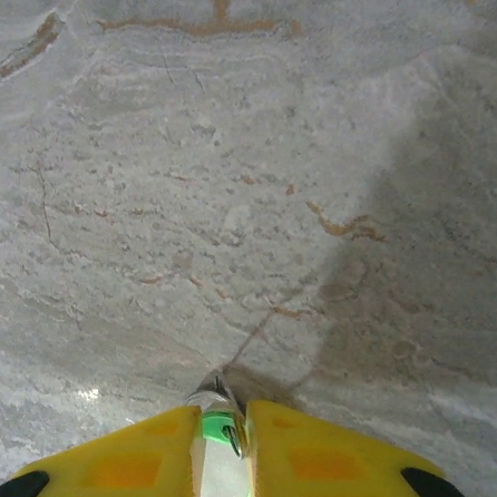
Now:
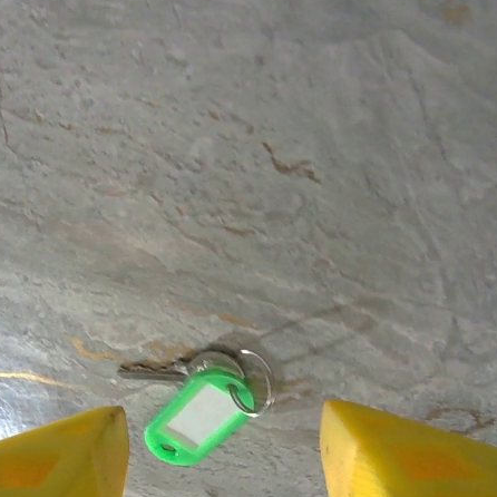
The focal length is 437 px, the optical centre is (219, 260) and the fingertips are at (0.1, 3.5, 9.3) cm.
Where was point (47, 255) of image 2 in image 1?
[87, 356]
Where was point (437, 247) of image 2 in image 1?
out of view
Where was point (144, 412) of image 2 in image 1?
out of view
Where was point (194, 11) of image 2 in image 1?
[216, 76]
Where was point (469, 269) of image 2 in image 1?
out of view
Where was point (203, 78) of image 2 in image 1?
[232, 142]
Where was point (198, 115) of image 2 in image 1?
[231, 182]
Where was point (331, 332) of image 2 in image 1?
[435, 449]
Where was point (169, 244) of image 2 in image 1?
[213, 335]
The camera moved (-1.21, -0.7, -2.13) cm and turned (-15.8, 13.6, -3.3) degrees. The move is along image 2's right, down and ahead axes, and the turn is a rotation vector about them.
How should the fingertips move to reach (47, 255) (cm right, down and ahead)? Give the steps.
Same point in image 1: (87, 356)
Lens distortion: small
With the camera's turn undone = (87, 356) rotated by (15.8, -13.6, 3.3) degrees = (-36, 226)
Parallax in x = -36 - 47 = -83 px
Pixels from centre = -36 - 219 = -255 px
Depth = (focal length × move right - pixels from centre × move ahead) / parallax = (437 × (-1.21) - (-255) × (-2.13)) / (-83) = (-528.77 - 543.15) / (-83) = -1071.92 / (-83) = 12.9 cm
Right of the camera = (x - centre x) × depth / focal length = (47 - 219) × 12.9 / 437 = -5.1 cm
Down from the camera = (y - centre y) × depth / focal length = (255 - 260) × 12.9 / 437 = -0.1 cm
From the fingertips = (right, down, depth) - fingertips = (-5.1, -0.1, 12.9) - (0.1, 3.5, 9.3) = (-5.2, -3.6, 3.6) cm
Between the fingers? no
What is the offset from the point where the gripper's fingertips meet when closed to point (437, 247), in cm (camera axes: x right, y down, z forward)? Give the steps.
Same point in image 1: out of view, so can't triangulate
Estimated depth ≈ 10.7 cm
Right of the camera = (x - centre x) × depth / focal length = (437 - 219) × 10.7 / 437 = 5.3 cm
Down from the camera = (y - centre y) × depth / focal length = (247 - 260) × 10.7 / 437 = -0.3 cm
From the fingertips = (right, down, depth) - fingertips = (5.3, -0.3, 10.7) - (0.1, 3.5, 9.3) = (5.2, -3.8, 1.4) cm
Between the fingers? no
